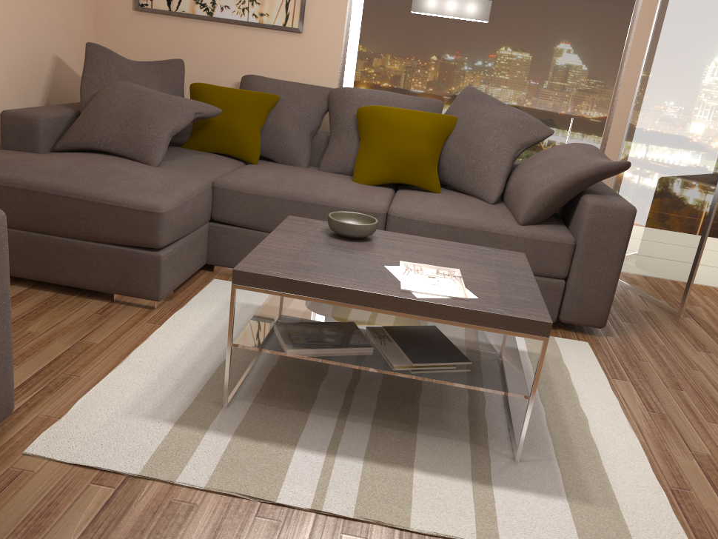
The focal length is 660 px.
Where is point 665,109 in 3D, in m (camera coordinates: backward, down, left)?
(-4.34, -1.06, -2.02)

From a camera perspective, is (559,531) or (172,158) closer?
(559,531)

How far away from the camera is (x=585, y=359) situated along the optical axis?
334 cm

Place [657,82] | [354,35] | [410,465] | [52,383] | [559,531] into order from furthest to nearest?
1. [354,35]
2. [657,82]
3. [52,383]
4. [410,465]
5. [559,531]

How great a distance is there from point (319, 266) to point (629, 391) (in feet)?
5.42

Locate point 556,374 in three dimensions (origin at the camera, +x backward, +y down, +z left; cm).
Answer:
(-311, 50, -94)

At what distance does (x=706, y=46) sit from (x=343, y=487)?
11.7 ft

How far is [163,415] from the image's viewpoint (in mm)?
2352

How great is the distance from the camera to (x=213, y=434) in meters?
2.28

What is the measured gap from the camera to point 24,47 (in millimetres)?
4178

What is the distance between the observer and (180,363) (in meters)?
2.74

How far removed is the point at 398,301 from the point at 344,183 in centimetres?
178

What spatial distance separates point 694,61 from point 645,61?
0.44m

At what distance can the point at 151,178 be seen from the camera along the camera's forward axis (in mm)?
3382

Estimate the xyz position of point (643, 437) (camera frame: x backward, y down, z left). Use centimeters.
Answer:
(-268, 68, -116)

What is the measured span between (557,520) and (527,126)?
2515 millimetres

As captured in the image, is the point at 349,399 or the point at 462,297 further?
the point at 349,399

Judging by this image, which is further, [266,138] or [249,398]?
[266,138]

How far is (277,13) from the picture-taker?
4730 millimetres

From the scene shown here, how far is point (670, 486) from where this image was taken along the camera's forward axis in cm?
237

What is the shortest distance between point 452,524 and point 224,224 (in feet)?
7.51

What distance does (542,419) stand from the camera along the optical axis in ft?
8.82

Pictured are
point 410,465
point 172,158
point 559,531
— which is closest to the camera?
point 559,531
